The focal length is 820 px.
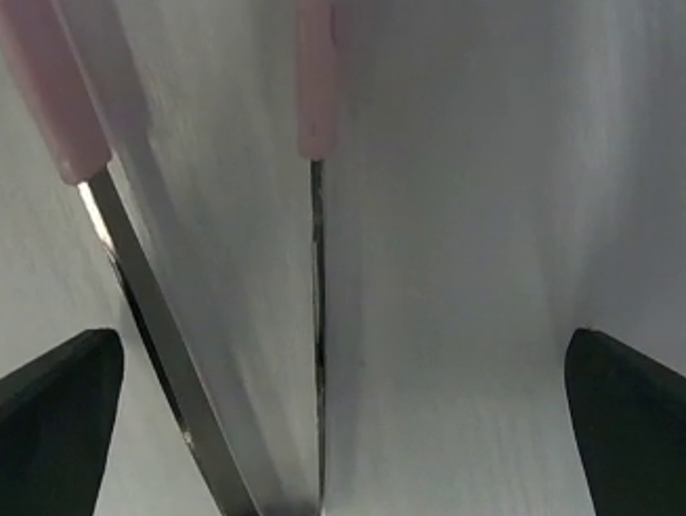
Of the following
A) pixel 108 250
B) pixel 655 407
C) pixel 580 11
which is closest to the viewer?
pixel 655 407

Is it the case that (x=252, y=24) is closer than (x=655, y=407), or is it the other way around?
(x=655, y=407)

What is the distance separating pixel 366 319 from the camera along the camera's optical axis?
0.498 ft

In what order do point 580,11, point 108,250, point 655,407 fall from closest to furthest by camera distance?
point 655,407 → point 580,11 → point 108,250

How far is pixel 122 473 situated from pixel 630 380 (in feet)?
0.337

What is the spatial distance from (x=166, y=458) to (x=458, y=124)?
88 mm

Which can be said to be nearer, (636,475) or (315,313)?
(636,475)

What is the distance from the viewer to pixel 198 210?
0.482 feet

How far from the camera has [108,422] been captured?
146mm

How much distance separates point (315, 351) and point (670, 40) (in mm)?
82

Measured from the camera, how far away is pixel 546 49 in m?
0.133

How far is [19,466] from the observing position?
4.20 inches

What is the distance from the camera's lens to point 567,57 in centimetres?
13.3

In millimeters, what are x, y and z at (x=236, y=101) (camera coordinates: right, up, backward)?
(-18, 27, -140)

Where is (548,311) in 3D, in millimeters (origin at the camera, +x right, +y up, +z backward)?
(37, -10, -149)

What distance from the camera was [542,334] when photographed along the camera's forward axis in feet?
0.493

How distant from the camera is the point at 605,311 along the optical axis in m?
0.148

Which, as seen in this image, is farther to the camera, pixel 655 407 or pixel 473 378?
pixel 473 378

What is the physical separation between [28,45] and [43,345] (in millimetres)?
58

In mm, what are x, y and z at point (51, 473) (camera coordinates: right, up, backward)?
(-42, -31, -118)

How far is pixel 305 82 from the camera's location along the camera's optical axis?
0.136m

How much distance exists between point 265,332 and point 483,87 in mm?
60

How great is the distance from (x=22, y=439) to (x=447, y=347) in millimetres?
76
